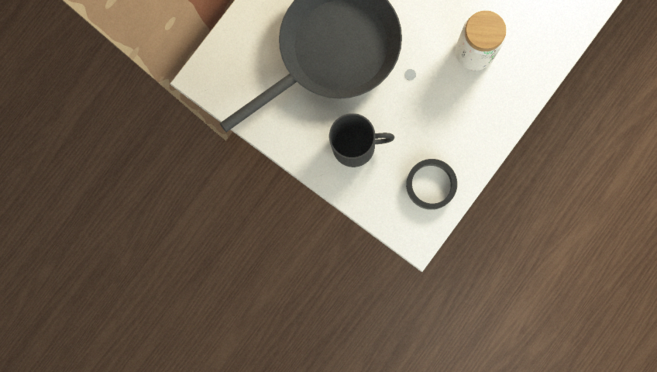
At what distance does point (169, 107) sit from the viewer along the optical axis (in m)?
2.18

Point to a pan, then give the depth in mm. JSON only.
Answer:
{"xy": [332, 49], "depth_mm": 1400}

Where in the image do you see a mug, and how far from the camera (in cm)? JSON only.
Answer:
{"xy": [355, 139], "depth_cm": 137.7}

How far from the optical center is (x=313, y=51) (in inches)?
55.19

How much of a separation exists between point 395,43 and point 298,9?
20.5 cm

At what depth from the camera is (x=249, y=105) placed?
4.382 ft

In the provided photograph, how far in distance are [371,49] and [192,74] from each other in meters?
0.36

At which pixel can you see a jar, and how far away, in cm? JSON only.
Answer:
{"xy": [480, 39], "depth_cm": 125.6}

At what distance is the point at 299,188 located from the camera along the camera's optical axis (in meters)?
2.13

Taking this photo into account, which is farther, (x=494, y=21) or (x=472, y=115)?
(x=472, y=115)

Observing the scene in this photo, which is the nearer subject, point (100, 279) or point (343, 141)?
point (343, 141)

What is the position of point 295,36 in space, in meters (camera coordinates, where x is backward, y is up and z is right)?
(-1.407, 0.300, -0.066)

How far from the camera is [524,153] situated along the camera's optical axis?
209.8 cm

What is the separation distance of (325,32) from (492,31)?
33.6cm

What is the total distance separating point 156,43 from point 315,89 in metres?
0.32

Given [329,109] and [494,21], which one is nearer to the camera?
[494,21]

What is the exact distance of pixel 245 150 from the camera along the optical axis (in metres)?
2.15

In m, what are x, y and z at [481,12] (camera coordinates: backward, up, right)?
(-1.261, 0.314, 0.276)

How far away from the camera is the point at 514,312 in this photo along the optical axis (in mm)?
2047

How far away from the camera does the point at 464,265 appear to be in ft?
6.79
